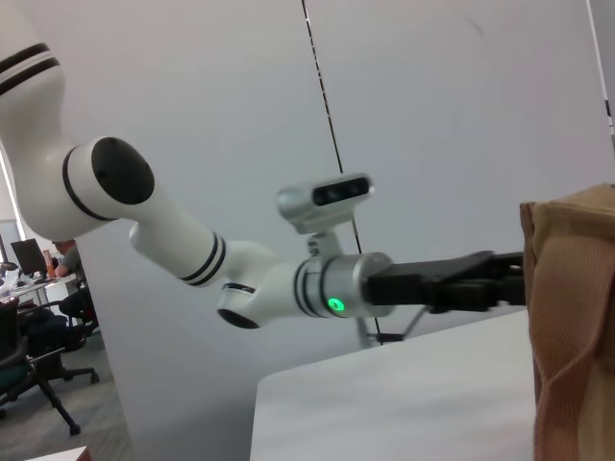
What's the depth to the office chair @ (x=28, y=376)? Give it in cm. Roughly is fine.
380 cm
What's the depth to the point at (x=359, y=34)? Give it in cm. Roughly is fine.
88 cm
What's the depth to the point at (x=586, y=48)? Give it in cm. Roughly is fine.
91 cm
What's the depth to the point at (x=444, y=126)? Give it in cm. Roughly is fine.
90 cm
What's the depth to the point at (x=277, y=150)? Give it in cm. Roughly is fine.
88 cm
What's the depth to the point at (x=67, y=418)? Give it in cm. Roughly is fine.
337 cm
